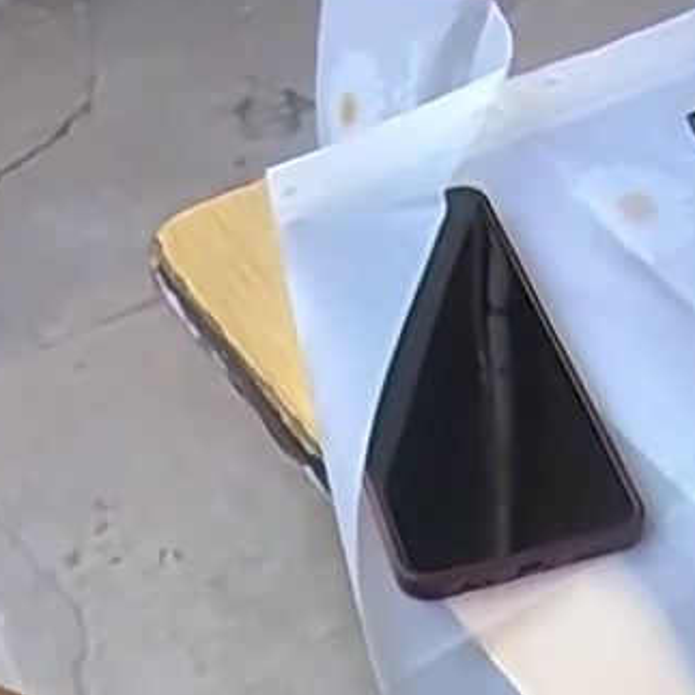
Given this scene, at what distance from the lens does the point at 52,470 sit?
1.02 metres

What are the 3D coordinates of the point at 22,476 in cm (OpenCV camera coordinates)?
(-23.8, 9.5, 101.7)

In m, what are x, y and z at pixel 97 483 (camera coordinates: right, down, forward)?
(-0.183, 0.100, 1.010)

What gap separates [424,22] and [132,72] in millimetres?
760

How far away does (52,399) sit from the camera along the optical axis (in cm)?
107.0

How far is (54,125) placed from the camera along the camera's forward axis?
128.0 cm

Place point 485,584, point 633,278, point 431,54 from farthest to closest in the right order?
point 431,54 → point 633,278 → point 485,584

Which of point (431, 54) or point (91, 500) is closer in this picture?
point (431, 54)

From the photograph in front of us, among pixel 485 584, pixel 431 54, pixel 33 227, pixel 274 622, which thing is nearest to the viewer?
pixel 485 584

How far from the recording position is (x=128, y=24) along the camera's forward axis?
1.35 meters

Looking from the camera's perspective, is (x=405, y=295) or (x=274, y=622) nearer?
(x=405, y=295)

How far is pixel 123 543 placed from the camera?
3.232 feet

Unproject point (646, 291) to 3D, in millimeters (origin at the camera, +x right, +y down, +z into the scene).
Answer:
(106, -20, 473)

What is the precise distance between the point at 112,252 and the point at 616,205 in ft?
2.44

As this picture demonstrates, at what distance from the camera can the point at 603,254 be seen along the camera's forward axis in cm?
48.3

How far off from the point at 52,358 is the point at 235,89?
1.158ft

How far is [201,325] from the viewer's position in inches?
19.16

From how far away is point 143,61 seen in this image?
4.372 ft

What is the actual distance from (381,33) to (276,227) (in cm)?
17.3

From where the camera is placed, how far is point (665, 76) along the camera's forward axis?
1.840 feet

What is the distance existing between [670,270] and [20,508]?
0.65 m

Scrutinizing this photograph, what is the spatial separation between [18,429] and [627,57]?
2.047 feet

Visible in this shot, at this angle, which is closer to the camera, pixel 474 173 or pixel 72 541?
pixel 474 173
